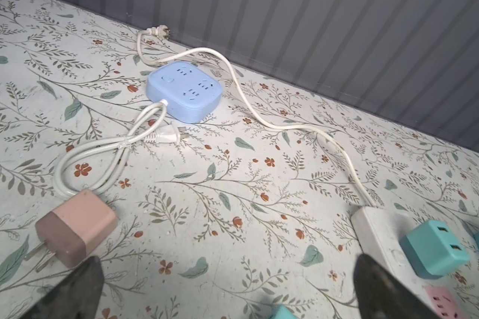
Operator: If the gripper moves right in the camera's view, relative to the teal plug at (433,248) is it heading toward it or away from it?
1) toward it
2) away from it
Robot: 1
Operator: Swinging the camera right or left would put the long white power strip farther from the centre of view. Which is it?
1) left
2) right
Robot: 1
